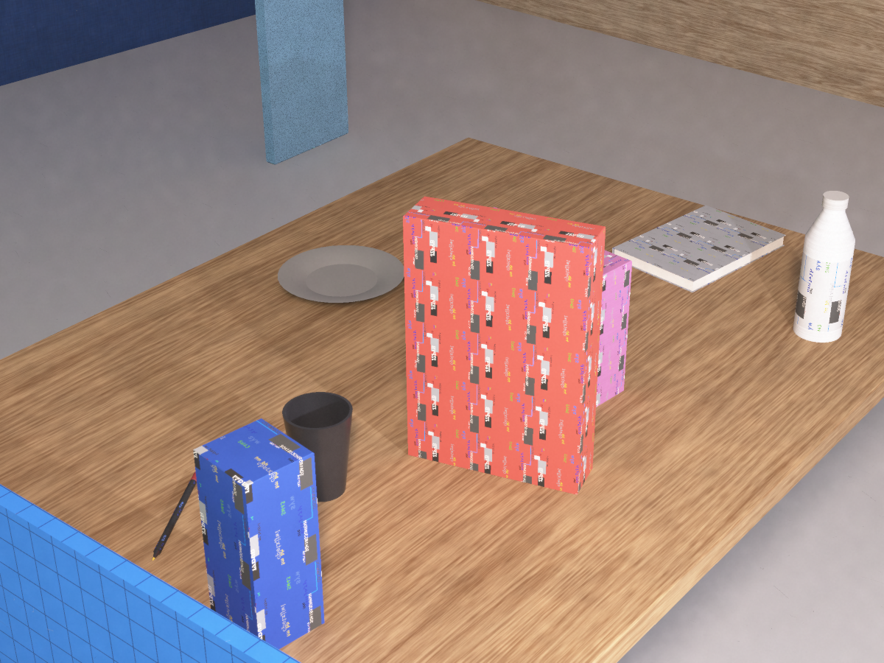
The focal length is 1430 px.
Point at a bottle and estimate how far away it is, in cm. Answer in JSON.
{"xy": [825, 272], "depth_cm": 172.3}
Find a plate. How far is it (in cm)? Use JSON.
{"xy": [341, 273], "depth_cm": 193.4}
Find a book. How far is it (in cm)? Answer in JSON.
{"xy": [699, 247], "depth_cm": 196.6}
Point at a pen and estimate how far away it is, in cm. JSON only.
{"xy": [174, 516], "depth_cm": 145.2}
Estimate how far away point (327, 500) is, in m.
1.485
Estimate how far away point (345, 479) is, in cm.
149.1
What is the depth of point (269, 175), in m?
3.981
